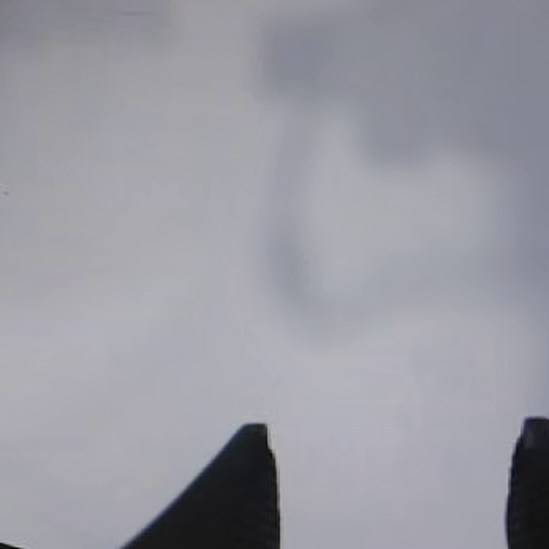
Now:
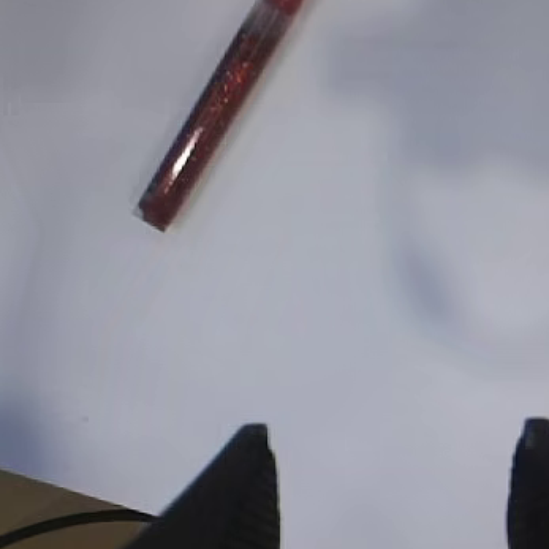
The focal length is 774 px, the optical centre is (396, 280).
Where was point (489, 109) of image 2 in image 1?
[183, 86]
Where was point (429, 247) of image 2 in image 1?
[119, 222]
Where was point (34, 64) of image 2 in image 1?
out of view
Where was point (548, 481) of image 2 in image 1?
on the gripper
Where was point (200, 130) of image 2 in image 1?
out of view
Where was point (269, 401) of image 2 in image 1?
out of view
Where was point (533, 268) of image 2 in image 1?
[224, 250]
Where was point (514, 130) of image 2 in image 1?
[208, 110]
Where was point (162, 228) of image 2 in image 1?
out of view
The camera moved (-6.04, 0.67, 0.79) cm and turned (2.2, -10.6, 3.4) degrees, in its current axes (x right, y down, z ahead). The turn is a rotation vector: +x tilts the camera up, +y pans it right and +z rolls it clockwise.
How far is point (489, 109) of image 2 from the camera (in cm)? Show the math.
In image 1: (183, 86)
Lens distortion: small
Corrected for the turn = (183, 86) rotated by (-2.2, 10.6, -3.4) degrees = (323, 132)
Parallax in x = 323 − 489 = -166 px
Pixels from centre = 323 − 396 = -73 px
Depth = (focal length × move right − pixels from centre × move ahead) ÷ parallax = (774 × (-6.04) − (-73) × 0.79) ÷ (-166) = (-4674.96 − (-57.67)) ÷ (-166) = -4617.29 ÷ (-166) = 27.8 cm
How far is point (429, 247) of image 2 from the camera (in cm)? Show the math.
In image 1: (119, 222)
Lens distortion: small
Corrected for the turn = (119, 222) rotated by (-2.2, 10.6, -3.4) degrees = (271, 265)
Parallax in x = 271 − 429 = -158 px
Pixels from centre = 271 − 396 = -125 px
Depth = (focal length × move right − pixels from centre × move ahead) ÷ parallax = (774 × (-6.04) − (-125) × 0.79) ÷ (-158) = (-4674.96 − (-98.75)) ÷ (-158) = -4576.21 ÷ (-158) = 29.0 cm
